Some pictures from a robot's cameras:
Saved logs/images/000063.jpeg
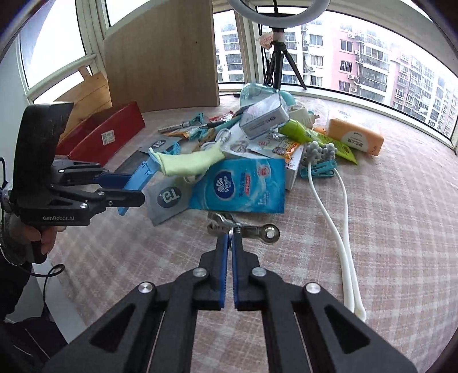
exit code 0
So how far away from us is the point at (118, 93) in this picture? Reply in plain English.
Maybe 55.1 cm.
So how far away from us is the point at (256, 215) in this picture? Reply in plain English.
20.6 cm from the camera.
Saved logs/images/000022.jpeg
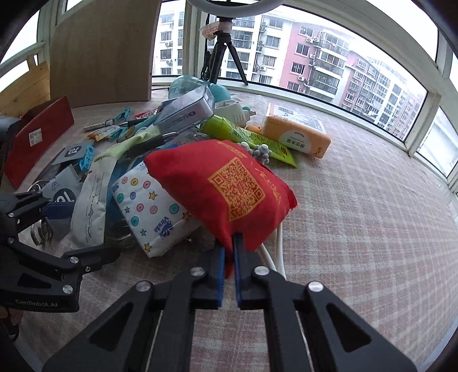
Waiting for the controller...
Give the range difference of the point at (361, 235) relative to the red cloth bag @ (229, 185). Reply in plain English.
About 7.6 cm.
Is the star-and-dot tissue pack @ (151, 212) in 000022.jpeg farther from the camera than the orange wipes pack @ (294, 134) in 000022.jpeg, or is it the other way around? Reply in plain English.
The orange wipes pack is deeper.
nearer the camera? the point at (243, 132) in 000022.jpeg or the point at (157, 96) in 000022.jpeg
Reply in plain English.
That's the point at (243, 132) in 000022.jpeg.
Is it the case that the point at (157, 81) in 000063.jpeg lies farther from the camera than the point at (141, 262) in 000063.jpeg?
yes
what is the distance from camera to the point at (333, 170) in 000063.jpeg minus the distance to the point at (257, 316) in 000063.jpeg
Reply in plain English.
Around 8.6 cm deeper.
